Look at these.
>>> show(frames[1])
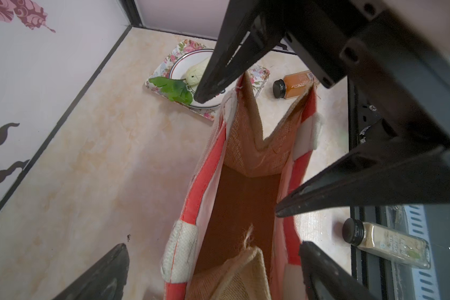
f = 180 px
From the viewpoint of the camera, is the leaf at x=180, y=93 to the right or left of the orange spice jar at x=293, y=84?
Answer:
Left.
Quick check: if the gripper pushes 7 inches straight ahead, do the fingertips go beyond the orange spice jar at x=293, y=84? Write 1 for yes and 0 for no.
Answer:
0
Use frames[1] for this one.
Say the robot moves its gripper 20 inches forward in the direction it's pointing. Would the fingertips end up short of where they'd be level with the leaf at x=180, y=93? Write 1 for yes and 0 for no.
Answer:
0
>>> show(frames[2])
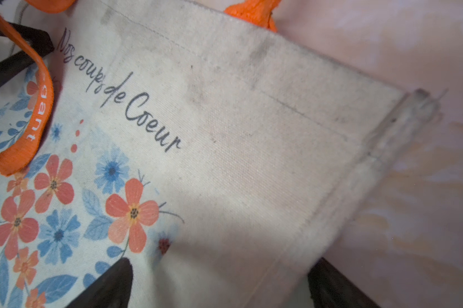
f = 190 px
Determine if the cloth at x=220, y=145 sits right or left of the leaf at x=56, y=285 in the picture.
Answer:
Right.
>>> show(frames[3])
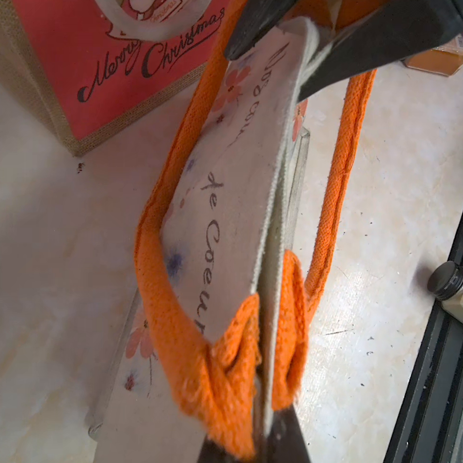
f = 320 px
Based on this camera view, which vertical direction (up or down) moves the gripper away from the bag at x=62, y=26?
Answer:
Down.
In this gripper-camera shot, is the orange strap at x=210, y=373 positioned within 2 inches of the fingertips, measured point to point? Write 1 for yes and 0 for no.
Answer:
1
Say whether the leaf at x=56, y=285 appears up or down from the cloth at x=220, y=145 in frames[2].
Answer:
Down.
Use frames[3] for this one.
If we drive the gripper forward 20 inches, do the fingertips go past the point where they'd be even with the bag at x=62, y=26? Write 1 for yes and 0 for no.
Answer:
1
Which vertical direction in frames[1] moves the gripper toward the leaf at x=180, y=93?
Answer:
Up.
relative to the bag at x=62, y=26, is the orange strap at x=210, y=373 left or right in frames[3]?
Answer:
Right.
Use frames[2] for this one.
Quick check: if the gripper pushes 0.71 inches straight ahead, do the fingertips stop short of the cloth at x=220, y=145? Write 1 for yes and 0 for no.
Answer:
1
